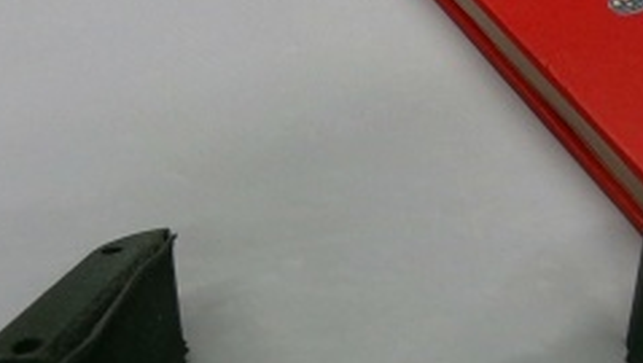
(1) which of the surface at (251, 6) and the surface at (485, 130) does the camera see from farther away
Solution: the surface at (251, 6)
(2) Measure how far the surface at (68, 82) and the surface at (638, 95) are from each other. (in cm) No need to be exact.
Solution: 12 centimeters
(3) What's the camera depth reading for the surface at (544, 151)? (in cm) No need to be exact.
Solution: 12 centimeters
